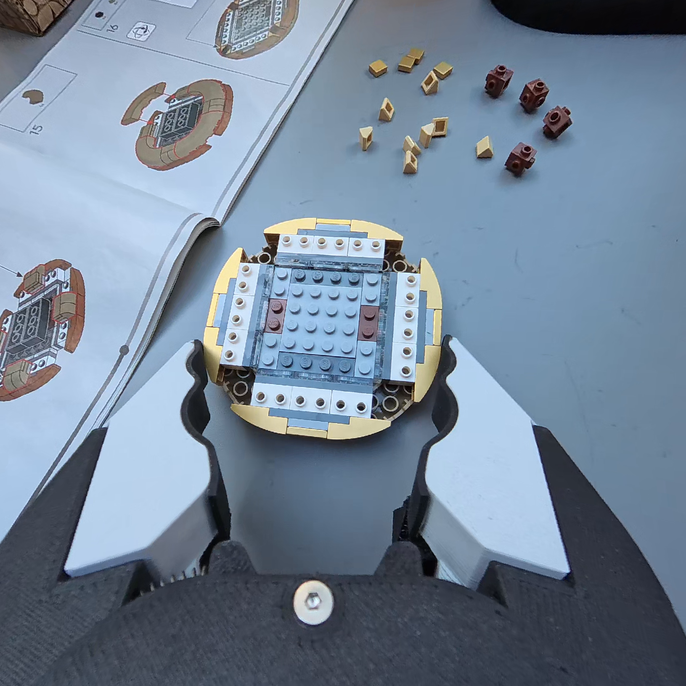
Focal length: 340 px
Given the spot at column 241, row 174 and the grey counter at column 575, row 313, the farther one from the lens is the spot at column 241, row 174.
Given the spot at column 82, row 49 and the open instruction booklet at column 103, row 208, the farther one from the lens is the spot at column 82, row 49.
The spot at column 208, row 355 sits 14 cm from the camera.
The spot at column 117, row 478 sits 7 cm from the camera.
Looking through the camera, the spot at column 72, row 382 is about 15 cm away.
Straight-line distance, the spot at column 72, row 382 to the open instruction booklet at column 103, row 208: 9 cm.
